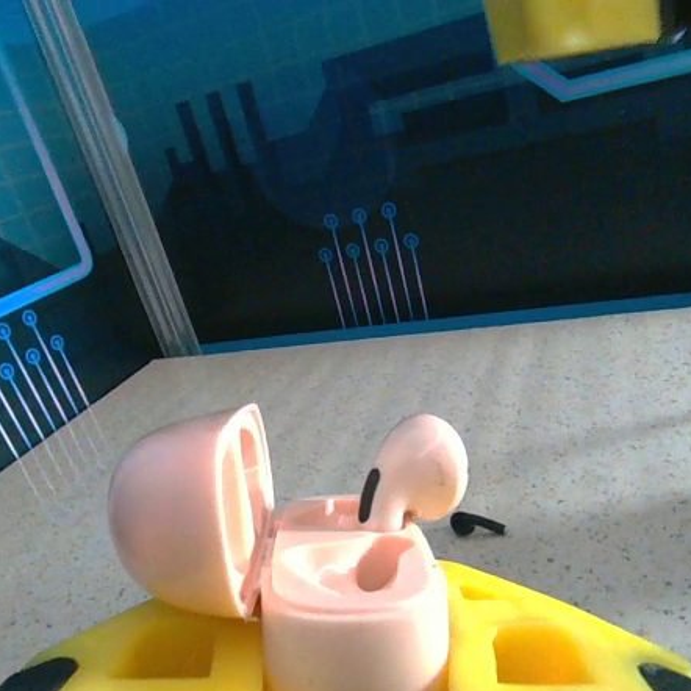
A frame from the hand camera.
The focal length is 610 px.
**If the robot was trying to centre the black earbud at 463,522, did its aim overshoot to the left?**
yes

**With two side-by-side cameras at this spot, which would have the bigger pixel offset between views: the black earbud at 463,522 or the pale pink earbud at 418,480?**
the pale pink earbud

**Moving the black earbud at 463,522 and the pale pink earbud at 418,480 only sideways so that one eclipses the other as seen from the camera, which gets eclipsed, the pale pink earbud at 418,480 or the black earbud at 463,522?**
the black earbud

